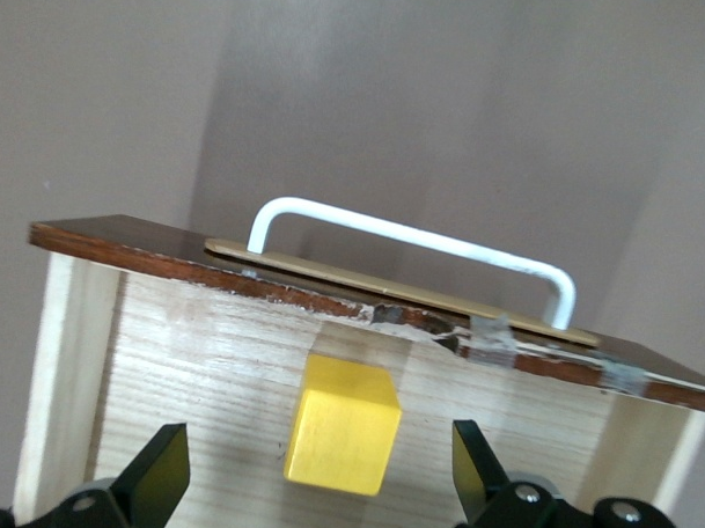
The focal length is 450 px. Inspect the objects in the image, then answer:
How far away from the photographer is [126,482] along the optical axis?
0.11m

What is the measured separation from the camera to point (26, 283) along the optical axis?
35.5cm

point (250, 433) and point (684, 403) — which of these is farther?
point (250, 433)

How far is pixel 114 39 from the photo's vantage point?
0.32 meters

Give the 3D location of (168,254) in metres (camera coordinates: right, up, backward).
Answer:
(-0.074, 0.004, -0.178)

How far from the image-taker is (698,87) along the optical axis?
1.118ft

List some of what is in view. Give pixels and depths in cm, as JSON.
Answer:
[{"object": "handle", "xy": [418, 239], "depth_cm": 21.1}, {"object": "cube", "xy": [342, 440], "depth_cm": 21.3}]

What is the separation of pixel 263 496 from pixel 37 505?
117 mm

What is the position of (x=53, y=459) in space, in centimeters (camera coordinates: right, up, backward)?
(-14.5, -9.5, -21.3)

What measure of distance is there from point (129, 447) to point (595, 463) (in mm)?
281

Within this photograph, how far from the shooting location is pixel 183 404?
0.26 meters

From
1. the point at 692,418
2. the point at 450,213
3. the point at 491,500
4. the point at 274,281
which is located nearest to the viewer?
the point at 491,500

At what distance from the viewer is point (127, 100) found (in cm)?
32.6

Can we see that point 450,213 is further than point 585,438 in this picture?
Yes

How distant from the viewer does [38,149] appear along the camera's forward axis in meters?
0.33

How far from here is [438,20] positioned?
0.32 m

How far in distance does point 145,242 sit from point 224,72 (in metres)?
0.19

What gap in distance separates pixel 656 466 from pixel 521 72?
270mm
